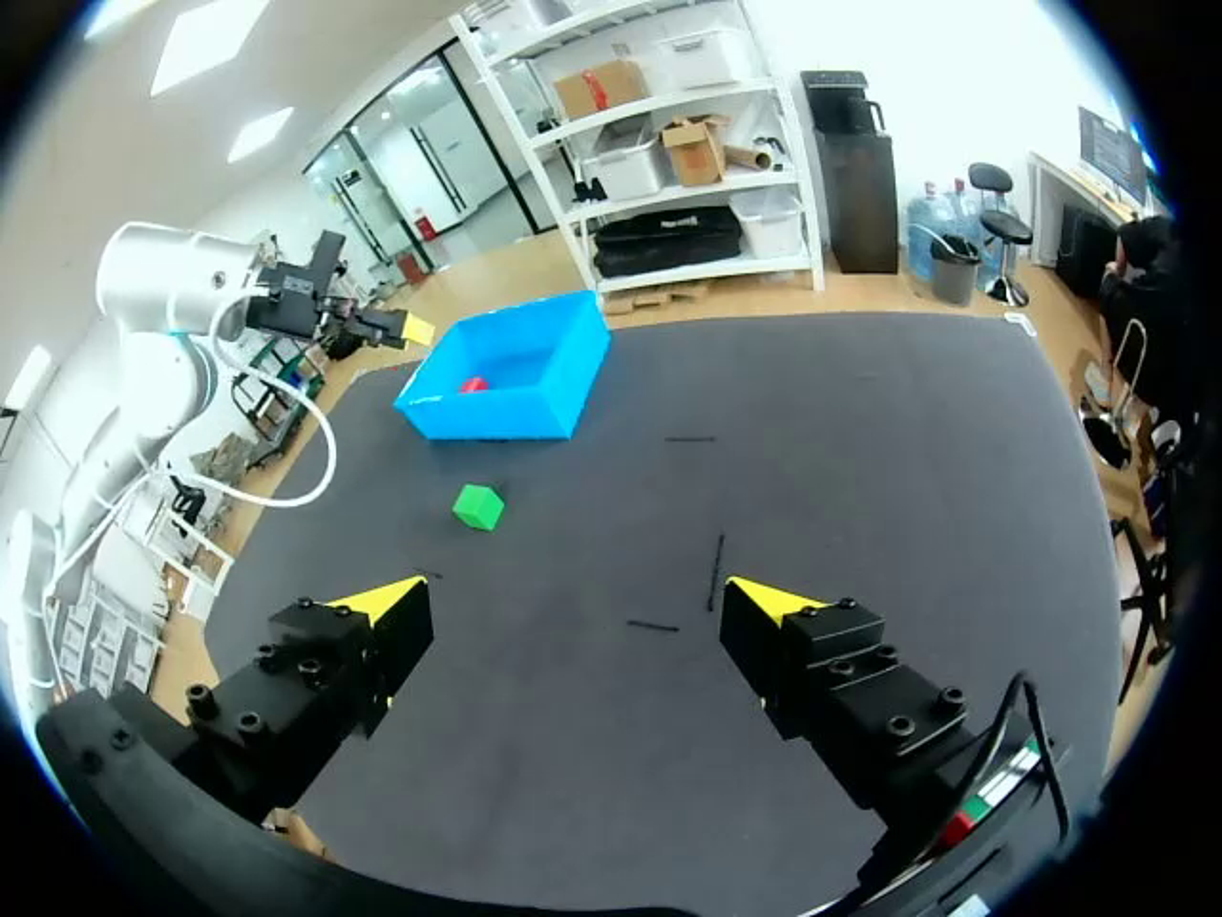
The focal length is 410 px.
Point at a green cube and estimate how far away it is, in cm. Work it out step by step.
Location: (478, 507)
Endpoints: (459, 494), (500, 518)
Span in pixels = sqrt((500 - 459)^2 + (518 - 494)^2) = 48 px
Real span ≈ 4.5 cm
Depth = focal length * real span / span in pixels = 410 * 4.5 / 48 = 38.4 cm
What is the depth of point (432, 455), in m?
0.480
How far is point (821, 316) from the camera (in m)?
0.383
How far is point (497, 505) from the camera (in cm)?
36.6
